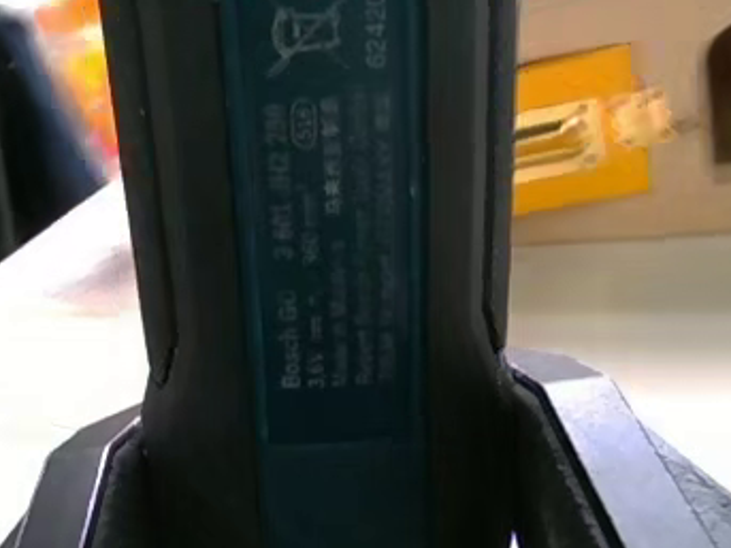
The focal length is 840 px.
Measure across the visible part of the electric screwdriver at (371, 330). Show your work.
Real span: about 3.2 cm
Endpoints: (145, 330), (504, 330)
Apparent span = 504 - 145 = 359 px
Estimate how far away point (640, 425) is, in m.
0.070
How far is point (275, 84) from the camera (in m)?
0.063
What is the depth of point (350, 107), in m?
0.063
